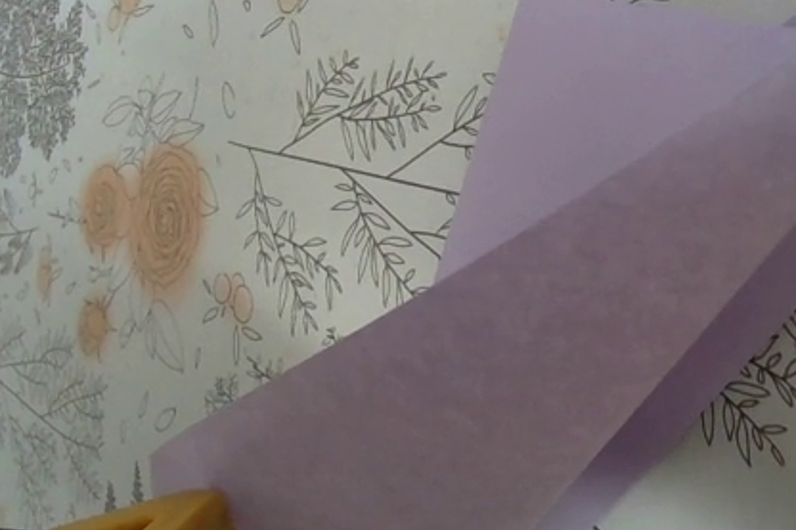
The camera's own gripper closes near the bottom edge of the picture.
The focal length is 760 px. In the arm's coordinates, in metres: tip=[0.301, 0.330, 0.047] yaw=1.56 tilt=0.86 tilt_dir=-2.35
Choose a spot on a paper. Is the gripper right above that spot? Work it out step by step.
Paper: pixel (372, 483)
Spot straight below the gripper: (554, 516)
Offset right in the picture ≈ -0.013 m
Offset up in the picture ≈ 0.006 m
Picture right, in the arm's axes = (cos(yaw), sin(yaw)) = (cos(1.56), sin(1.56)) = (0.011, 1.000)
Picture up, in the arm's axes = (-sin(yaw), cos(yaw)) = (-1.000, 0.011)
Move = offset right × picture right + offset up × picture up = -0.013 × (0.011, 1.000) + 0.006 × (-1.000, 0.011) = (-0.006, -0.013) m
Goal = tip + move = (0.301, 0.330) + (-0.006, -0.013) = (0.295, 0.317) m
Distance to move = √((-0.006)² + (-0.013)²) = 0.014 m
Lined up (within 0.02 m)? 0.014 < 0.02, so yes
